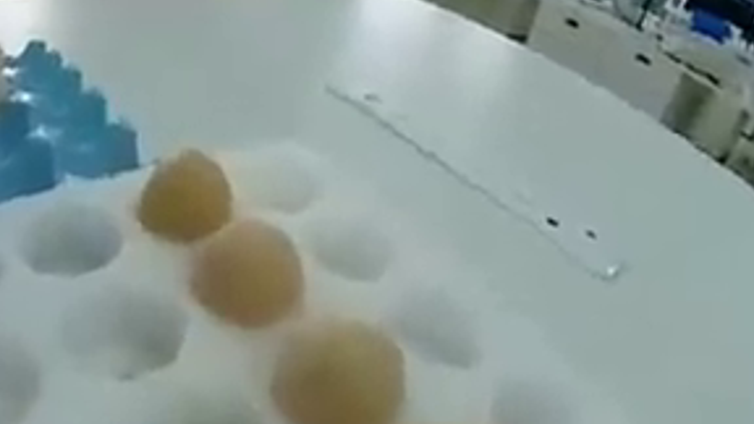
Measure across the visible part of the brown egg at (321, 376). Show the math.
Physical size ≈ 4.1 cm
Edges: (277, 367), (405, 393)
Apparent size = √((405 - 277)² + (393 - 367)²) = 131 px
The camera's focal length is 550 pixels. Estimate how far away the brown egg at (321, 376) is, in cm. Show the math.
Depth = focal length × physical size / apparent size = 550 × 4.1 / 131 = 17.2 cm
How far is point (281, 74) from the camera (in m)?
0.486
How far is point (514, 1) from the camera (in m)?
2.753
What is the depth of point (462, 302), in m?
0.227
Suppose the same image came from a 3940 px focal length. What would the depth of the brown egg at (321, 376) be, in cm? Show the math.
Depth = focal length × physical size / apparent size = 3940 × 4.1 / 131 = 123.3 cm
